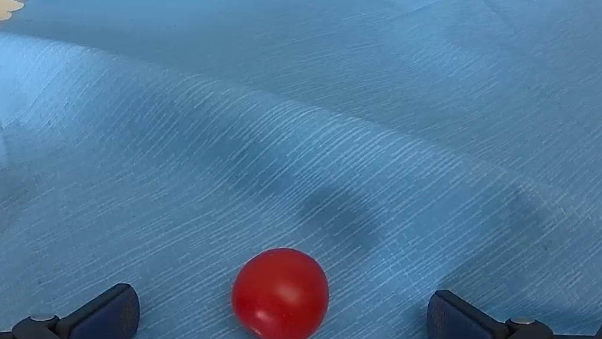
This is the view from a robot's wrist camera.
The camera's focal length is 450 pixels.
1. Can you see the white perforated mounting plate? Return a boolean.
false
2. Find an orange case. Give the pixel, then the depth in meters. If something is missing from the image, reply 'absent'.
absent
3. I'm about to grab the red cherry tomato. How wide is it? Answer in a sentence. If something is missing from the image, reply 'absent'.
It's about 0.030 metres across.
